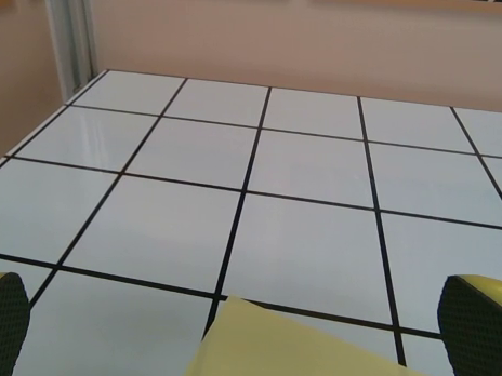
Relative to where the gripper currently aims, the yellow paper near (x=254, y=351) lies 1.2 centimeters right and 12.2 centimeters down.
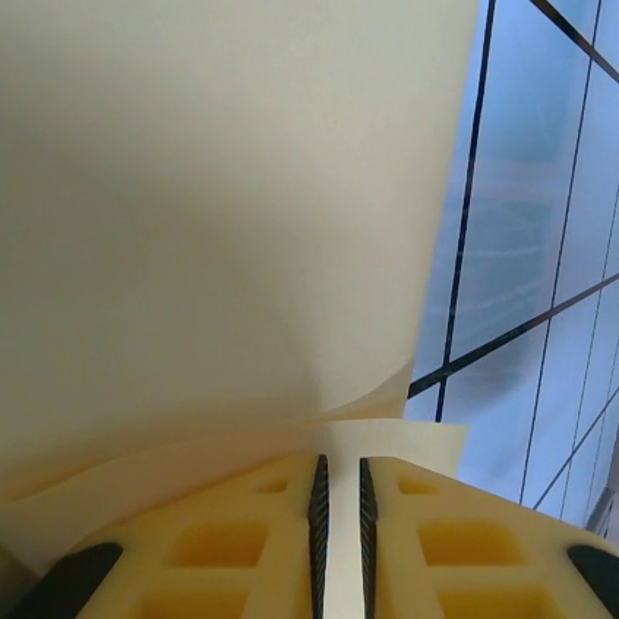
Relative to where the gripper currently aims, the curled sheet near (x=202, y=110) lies 1.8 centimeters left and 5.8 centimeters up.
